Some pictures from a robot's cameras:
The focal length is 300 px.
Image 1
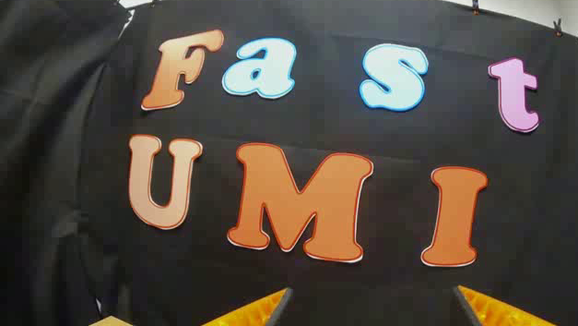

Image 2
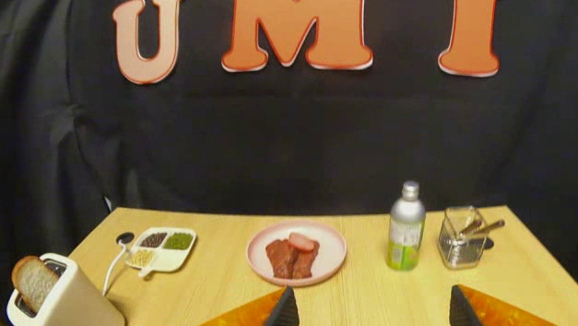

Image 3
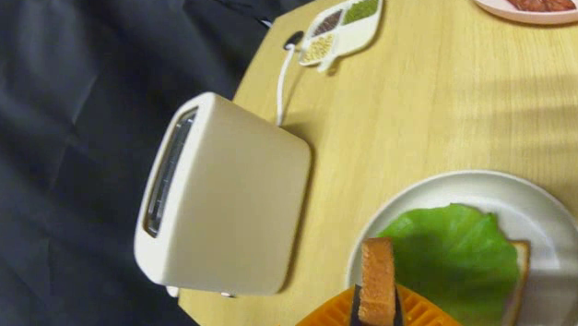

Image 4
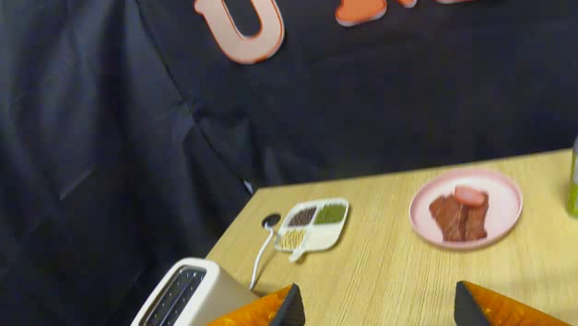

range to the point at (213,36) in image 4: 82.8 cm
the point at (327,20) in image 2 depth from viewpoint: 61.5 cm
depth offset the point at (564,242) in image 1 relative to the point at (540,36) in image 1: -16.2 cm
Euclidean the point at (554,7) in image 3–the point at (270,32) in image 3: 64.4 cm
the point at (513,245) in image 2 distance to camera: 49.1 cm
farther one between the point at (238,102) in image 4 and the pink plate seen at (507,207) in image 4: the point at (238,102) in image 4
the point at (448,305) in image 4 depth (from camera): 33.0 cm
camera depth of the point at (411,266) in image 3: 21.6 cm
